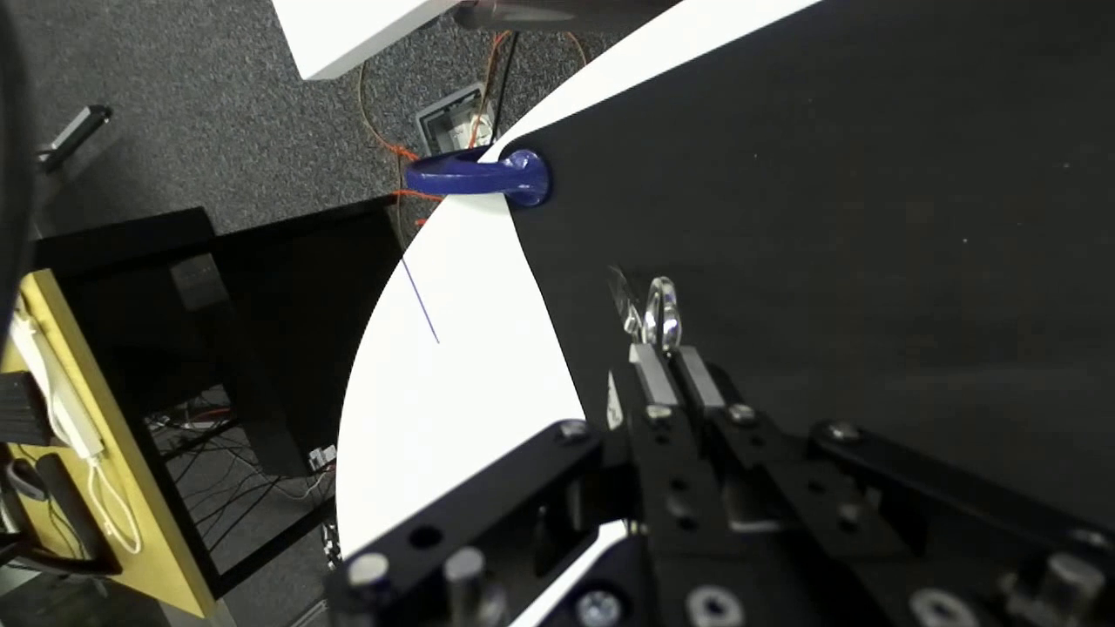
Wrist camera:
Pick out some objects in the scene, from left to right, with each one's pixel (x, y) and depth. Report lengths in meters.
1. white power strip: [71, 421], 0.919 m
2. yellow board: [165, 569], 1.005 m
3. white power strip: [319, 457], 1.232 m
4. gray electrical box: [444, 125], 1.297 m
5. blue clamp: [523, 176], 0.320 m
6. black mat: [895, 219], 0.241 m

